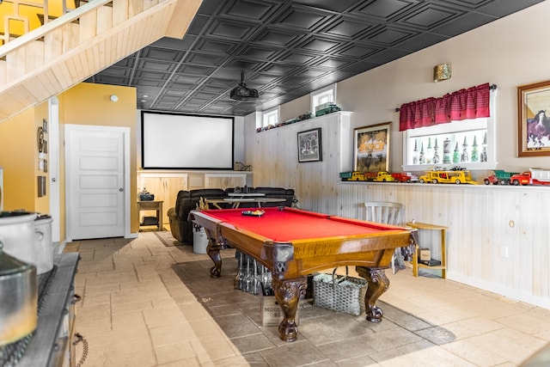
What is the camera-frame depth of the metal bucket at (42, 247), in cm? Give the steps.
Opposite edges: (43, 214), (45, 273)
Actual size across the view ~ 17.8 cm
Apparent size = sqrt((45 - 43)**2 + (273 - 214)**2) = 59 px
Focal length ~ 380 px
Depth = focal length * actual size / apparent size = 380 * 17.8 / 59 = 114.6 cm
